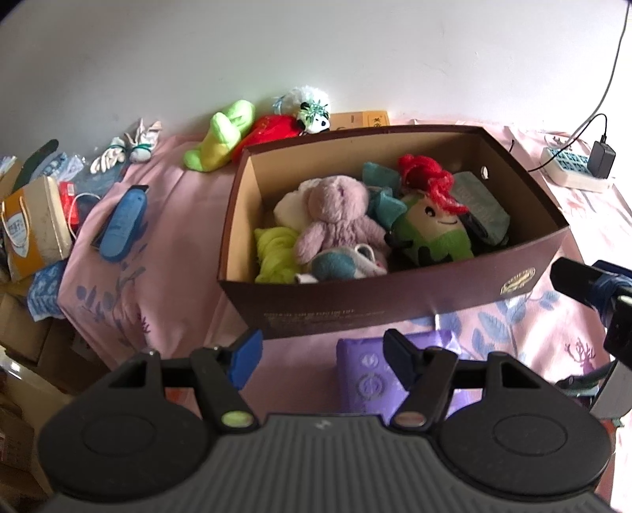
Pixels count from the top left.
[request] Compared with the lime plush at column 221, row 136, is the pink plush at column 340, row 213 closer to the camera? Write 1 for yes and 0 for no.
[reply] 1
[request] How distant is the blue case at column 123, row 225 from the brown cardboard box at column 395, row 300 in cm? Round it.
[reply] 46
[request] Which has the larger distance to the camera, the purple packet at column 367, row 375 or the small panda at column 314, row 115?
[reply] small panda
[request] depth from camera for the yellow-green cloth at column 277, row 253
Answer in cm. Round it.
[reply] 30
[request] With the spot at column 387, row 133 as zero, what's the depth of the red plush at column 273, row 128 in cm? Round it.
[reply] 15
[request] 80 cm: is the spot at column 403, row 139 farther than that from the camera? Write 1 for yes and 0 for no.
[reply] 0
